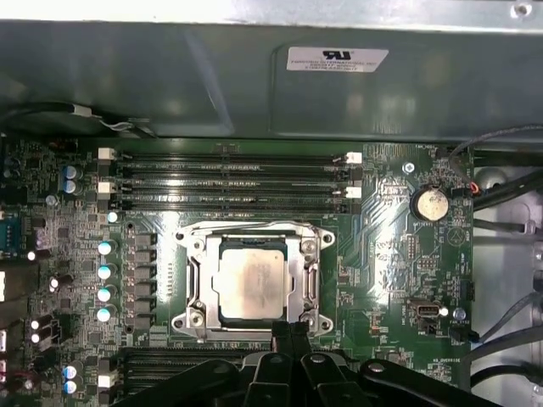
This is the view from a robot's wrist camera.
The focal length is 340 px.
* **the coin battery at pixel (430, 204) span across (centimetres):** 2.4
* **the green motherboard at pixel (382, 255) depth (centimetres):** 21.7
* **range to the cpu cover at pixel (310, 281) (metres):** 0.209
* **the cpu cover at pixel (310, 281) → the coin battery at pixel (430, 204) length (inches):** 3.5
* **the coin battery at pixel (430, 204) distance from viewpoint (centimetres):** 21.1
